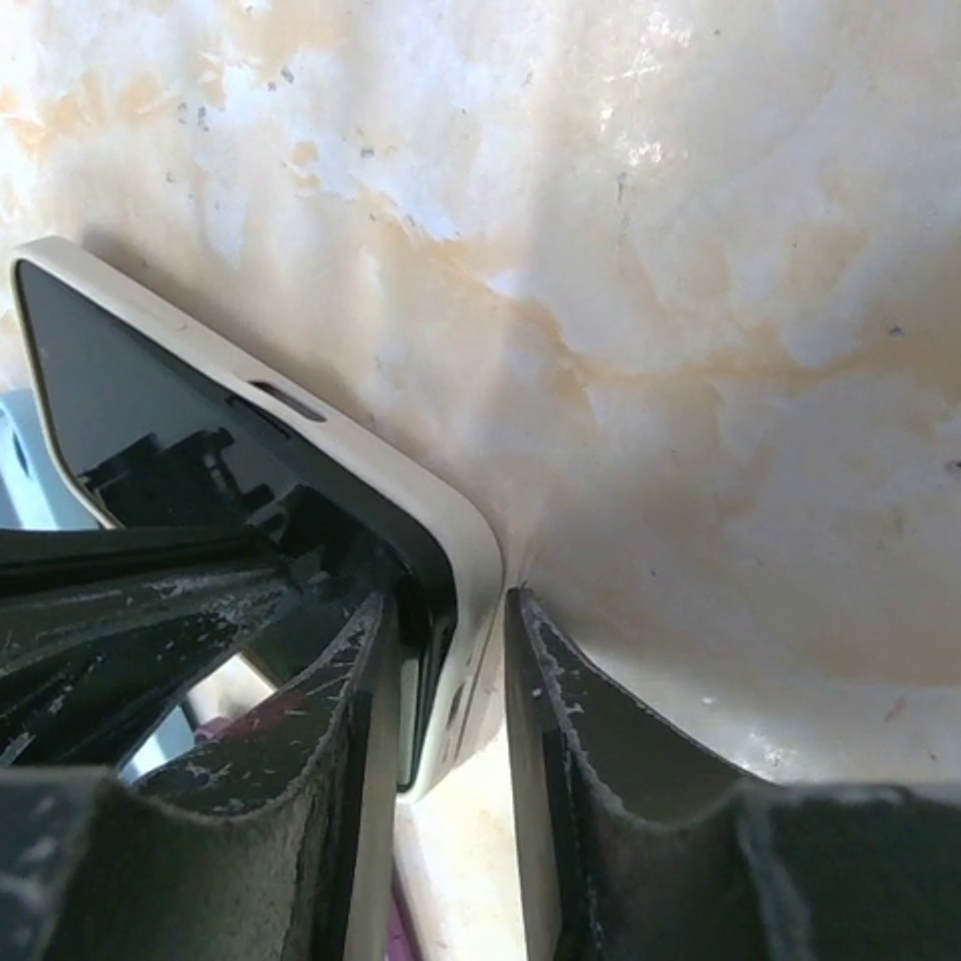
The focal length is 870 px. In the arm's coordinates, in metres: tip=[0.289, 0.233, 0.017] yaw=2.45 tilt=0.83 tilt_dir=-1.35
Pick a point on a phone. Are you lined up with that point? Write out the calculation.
Phone: at (191, 439)
Where the gripper would land if it went straight down: (460, 605)
Offset right in the picture ~ -0.067 m
Offset up in the picture ~ 0.016 m
Picture right, in the arm's axes = (cos(yaw), sin(yaw)) = (cos(2.45), sin(2.45)) = (-0.770, 0.638)
Picture up, in the arm's axes = (-sin(yaw), cos(yaw)) = (-0.638, -0.770)
Move = offset right * picture right + offset up * picture up = -0.067 * (-0.770, 0.638) + 0.016 * (-0.638, -0.770) = (0.041, -0.055) m
Goal = tip + move = (0.289, 0.233) + (0.041, -0.055) = (0.330, 0.178) m
Distance to move = sqrt(0.041**2 + (-0.055)**2) = 0.069 m
Lined up (within 0.02 m)? 0.069 >= 0.02, so no
